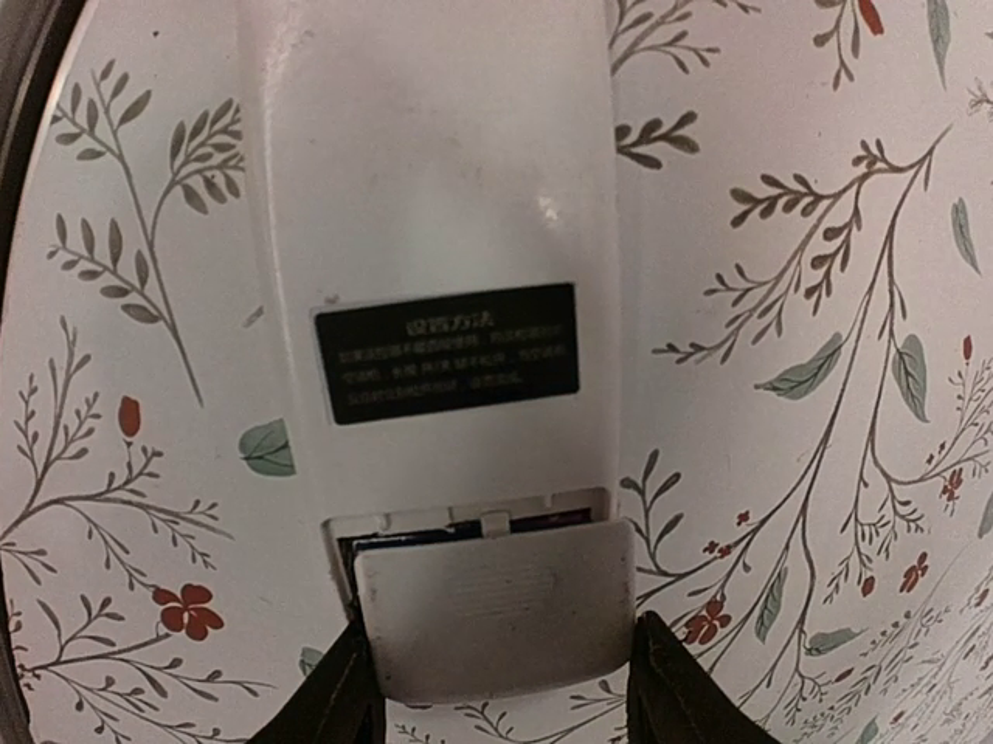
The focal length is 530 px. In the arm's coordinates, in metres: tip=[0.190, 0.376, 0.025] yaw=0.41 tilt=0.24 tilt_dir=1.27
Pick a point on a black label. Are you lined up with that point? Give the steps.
Black label: pixel (477, 349)
Spot straight below the gripper: (506, 639)
Offset right in the image ≈ -0.003 m
Offset up in the image ≈ 0.058 m
Image right, in the arm's axes = (cos(yaw), sin(yaw)) = (cos(0.41), sin(0.41)) = (0.917, 0.399)
Image up, in the arm's axes = (-sin(yaw), cos(yaw)) = (-0.399, 0.917)
Move = offset right × image right + offset up × image up = -0.003 × (0.917, 0.399) + 0.058 × (-0.399, 0.917) = (-0.026, 0.052) m
New position = tip + move = (0.190, 0.376) + (-0.026, 0.052) = (0.164, 0.428) m
Distance to move = √((-0.026)² + 0.052²) = 0.058 m
Lined up (within 0.02 m)? 0.058 ≥ 0.02, so no
